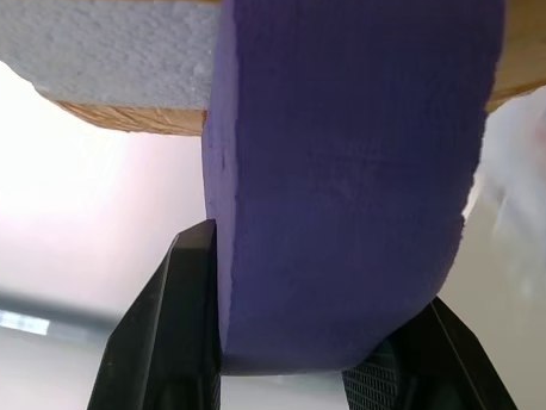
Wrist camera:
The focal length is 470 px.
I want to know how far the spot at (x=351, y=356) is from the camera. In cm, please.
I'd say 7.3 centimetres.
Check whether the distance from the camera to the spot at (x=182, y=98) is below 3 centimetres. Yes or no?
no
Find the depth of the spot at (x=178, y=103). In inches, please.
Somewhere near 3.5 inches.
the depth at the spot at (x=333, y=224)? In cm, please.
About 5.7 centimetres.
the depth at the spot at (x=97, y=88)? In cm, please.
Close to 8.6 centimetres.
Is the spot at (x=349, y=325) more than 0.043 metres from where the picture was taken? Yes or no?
yes
